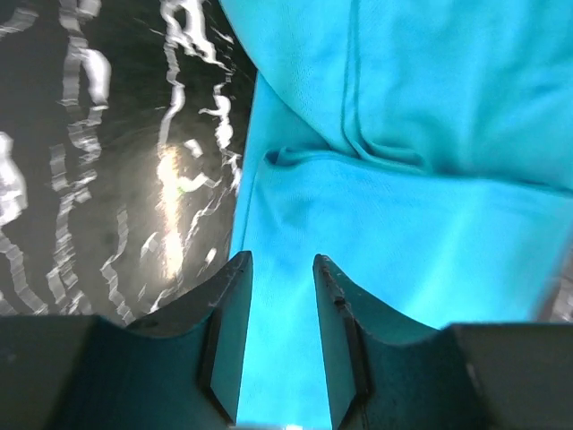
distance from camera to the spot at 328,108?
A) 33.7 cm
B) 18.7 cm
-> B
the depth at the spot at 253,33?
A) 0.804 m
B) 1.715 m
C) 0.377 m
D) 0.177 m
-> D
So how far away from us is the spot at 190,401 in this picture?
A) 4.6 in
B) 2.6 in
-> B
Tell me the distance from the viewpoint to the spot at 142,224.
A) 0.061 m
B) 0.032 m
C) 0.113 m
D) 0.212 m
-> D
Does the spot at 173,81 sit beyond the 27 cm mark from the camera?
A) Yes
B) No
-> B
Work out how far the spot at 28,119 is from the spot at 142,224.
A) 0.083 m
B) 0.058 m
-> A
